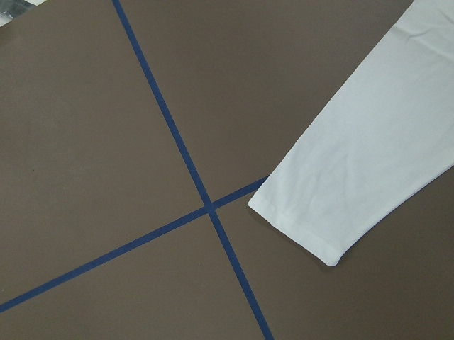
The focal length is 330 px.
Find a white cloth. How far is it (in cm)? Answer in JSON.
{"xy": [379, 142], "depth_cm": 40.8}
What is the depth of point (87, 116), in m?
0.468
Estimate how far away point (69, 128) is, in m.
0.469
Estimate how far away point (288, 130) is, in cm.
42.6
